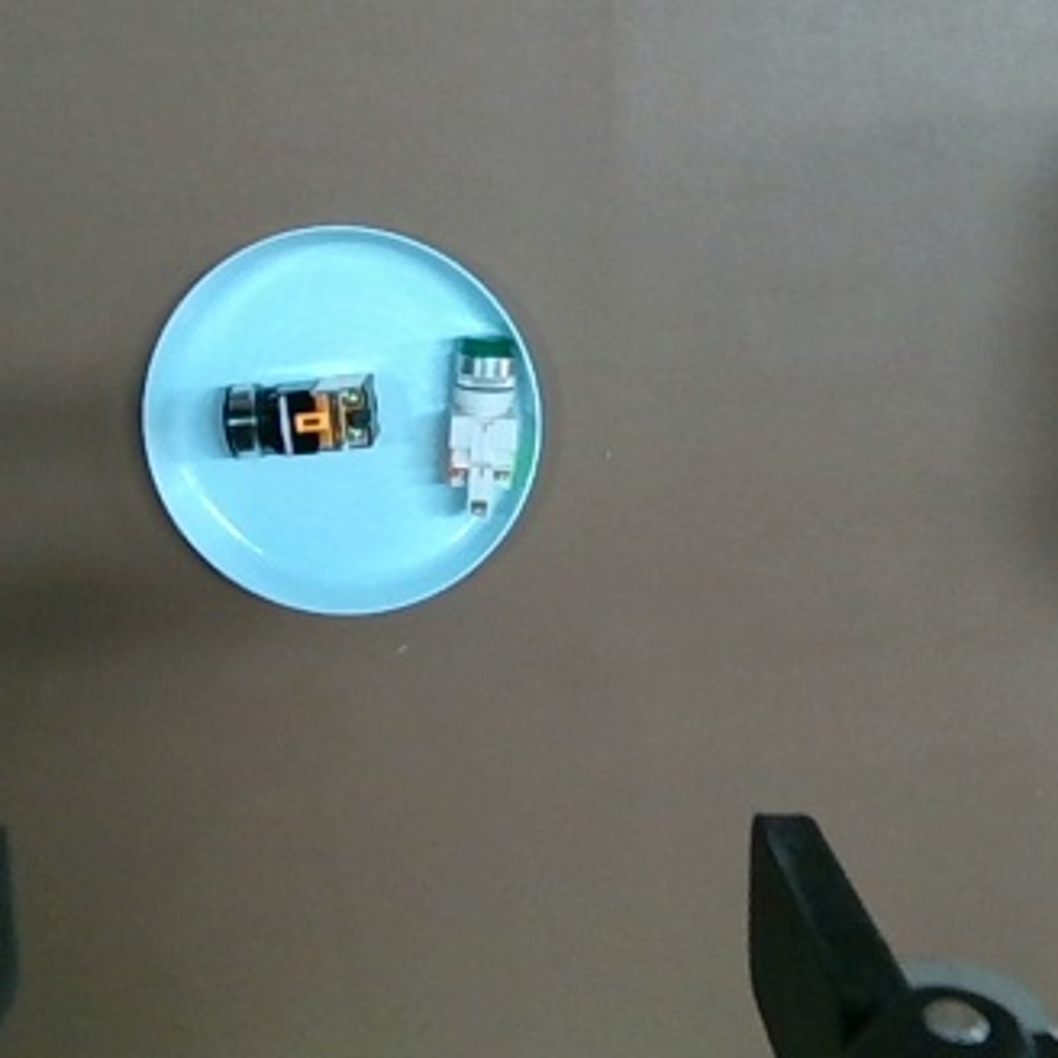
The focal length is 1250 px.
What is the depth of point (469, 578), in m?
0.61
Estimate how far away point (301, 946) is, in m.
0.65
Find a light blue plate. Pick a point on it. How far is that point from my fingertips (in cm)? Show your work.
Where the fingertips would meet: at (390, 847), depth: about 16.4 cm
Light blue plate: at (340, 530), depth: about 60.5 cm
Ahead = object depth - fingertip depth = 60.5 - 16.4 = 44.1 cm
Right of the fingertips: about -5.2 cm
Down from the fingertips: about 1.3 cm
Total distance = sqrt(ahead^2 + right^2 + down^2) = sqrt(44.1^2 + (-5.2)^2 + 1.3^2) = 44.4 cm
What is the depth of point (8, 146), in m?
0.58
